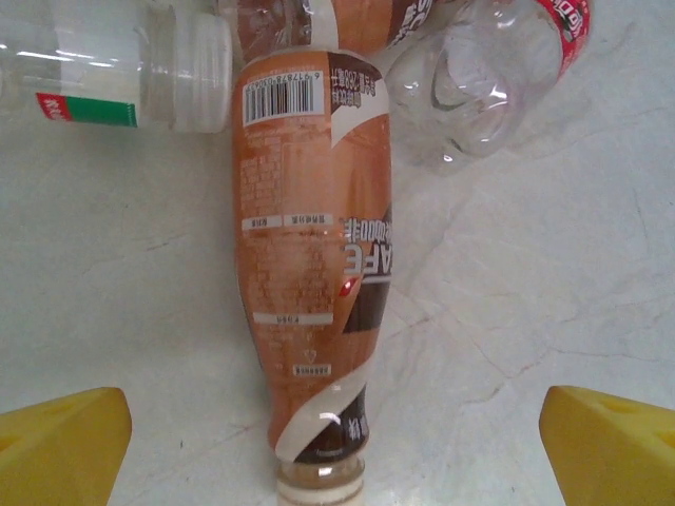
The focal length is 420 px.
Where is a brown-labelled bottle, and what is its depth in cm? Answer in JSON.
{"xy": [311, 264], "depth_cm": 12.8}
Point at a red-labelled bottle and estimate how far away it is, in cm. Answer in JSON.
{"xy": [564, 25], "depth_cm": 18.3}
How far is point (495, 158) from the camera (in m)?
0.24
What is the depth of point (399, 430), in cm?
18.7
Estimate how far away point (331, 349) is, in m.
0.13
